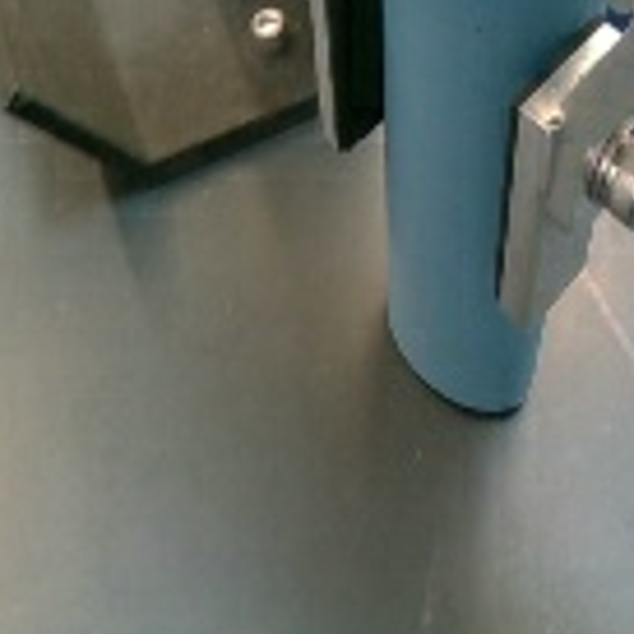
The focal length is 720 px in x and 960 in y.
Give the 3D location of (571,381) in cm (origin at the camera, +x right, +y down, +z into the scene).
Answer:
(6.7, 1.3, 18.2)

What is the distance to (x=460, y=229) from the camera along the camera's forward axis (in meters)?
0.145

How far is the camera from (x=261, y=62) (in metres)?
0.226

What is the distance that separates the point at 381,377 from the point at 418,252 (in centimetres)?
3.7

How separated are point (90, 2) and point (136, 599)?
145 mm

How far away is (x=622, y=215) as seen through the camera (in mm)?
111

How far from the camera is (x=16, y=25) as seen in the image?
19.6cm

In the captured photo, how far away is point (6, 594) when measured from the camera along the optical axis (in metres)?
0.167

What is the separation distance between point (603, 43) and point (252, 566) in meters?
0.111

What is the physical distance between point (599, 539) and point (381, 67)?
0.096m

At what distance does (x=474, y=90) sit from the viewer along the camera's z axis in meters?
0.124

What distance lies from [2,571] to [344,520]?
76 mm

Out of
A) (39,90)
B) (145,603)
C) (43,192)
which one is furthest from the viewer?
(43,192)

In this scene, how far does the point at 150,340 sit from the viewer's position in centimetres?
19.3

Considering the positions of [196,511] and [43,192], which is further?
[43,192]

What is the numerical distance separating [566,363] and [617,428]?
1.8cm

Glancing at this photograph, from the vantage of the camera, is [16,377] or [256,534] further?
[16,377]

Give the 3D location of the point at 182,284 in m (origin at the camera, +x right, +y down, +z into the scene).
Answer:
(-0.035, -0.006, 0.200)

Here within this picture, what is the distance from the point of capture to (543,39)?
117 mm

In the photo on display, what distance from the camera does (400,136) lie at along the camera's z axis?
0.143 meters

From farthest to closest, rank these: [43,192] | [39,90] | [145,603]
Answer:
[43,192]
[39,90]
[145,603]

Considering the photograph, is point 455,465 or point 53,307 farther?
point 53,307

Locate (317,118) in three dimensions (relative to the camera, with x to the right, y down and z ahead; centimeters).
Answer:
(0.1, -4.6, 22.5)
